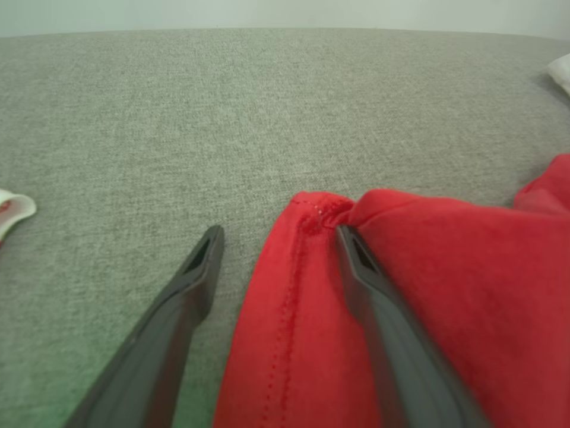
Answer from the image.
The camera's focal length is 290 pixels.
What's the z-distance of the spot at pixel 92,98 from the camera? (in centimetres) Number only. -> 13.5
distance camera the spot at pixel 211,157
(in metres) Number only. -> 0.118
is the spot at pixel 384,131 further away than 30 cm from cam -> no
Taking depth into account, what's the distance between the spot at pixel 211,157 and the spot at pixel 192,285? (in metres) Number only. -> 0.059
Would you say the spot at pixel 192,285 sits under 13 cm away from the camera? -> yes
